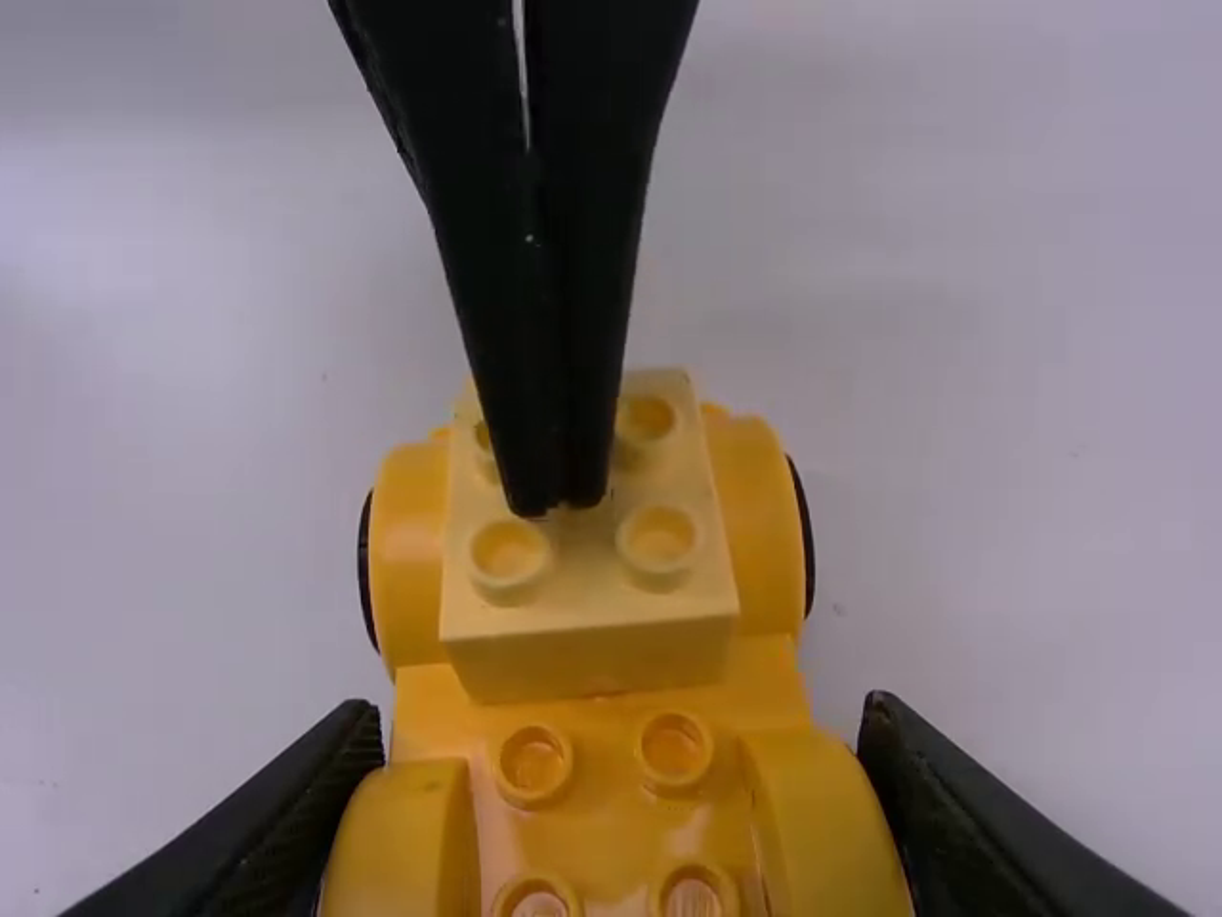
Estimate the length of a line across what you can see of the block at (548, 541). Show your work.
Real size ≈ 3.0 cm
Opposite edges: (443, 554), (722, 521)
Apparent size = √((722 − 443)² + (554 − 521)²) = 281 px
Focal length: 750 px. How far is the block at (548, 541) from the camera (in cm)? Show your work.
Distance = focal length × real size / apparent size = 750 × 3.0 / 281 = 8.0 cm
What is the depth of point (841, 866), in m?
0.069
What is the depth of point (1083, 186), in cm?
18.3
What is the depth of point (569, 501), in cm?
7.8
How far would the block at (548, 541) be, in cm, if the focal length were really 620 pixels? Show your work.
Distance = focal length × real size / apparent size = 620 × 3.0 / 281 = 6.6 cm
